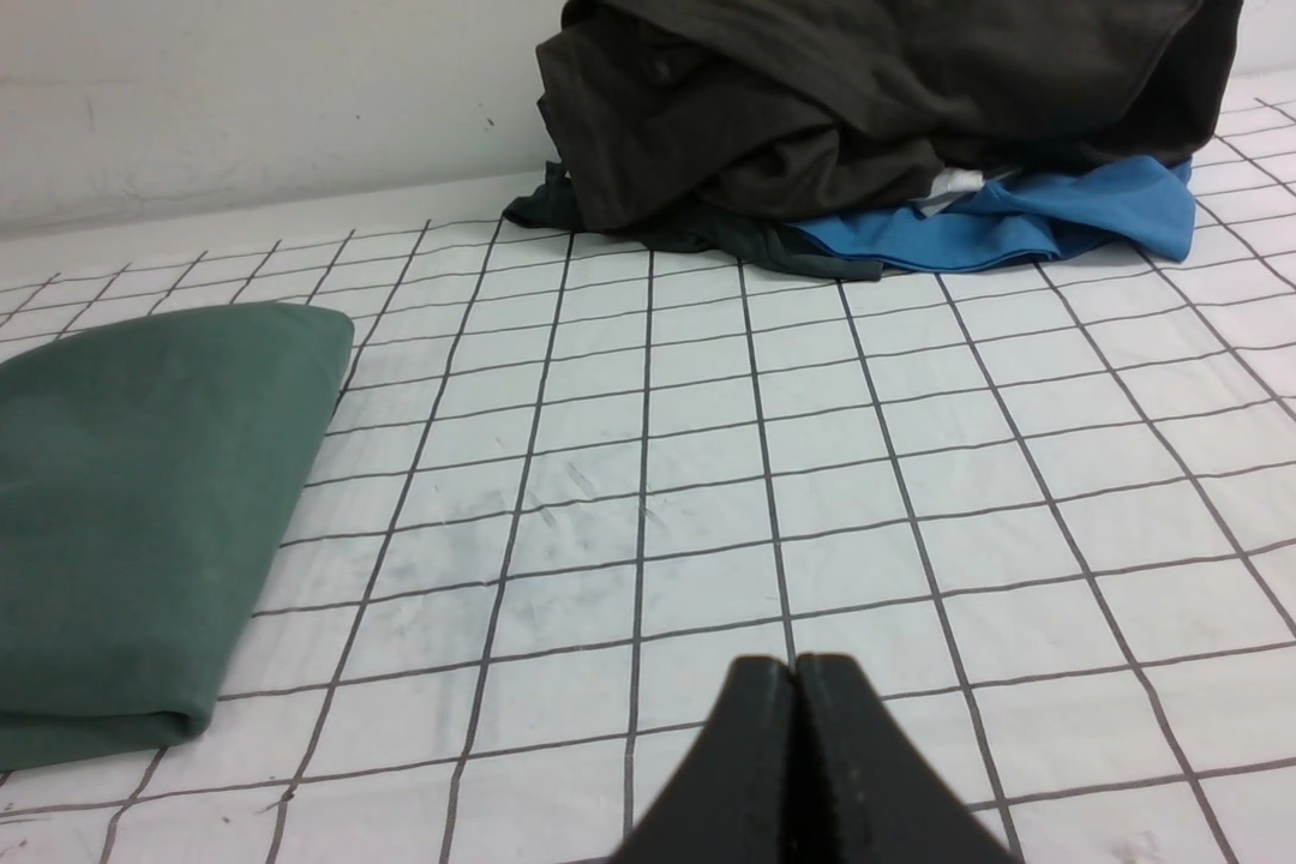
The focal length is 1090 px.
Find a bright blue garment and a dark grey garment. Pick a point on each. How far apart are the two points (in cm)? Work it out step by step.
Bright blue garment: at (1011, 222), depth ≈ 52.8 cm
Dark grey garment: at (879, 96), depth ≈ 55.0 cm
Offset in the image plane ≈ 9.2 cm
Depth offset = 55.0 − 52.8 = 2.2 cm
Straight-line distance = √(offset in the image plane² + depth offset²) = √(9.2² + 2.2²) = 9.5 cm
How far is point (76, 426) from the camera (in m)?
0.40
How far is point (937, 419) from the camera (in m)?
0.42
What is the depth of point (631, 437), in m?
0.44
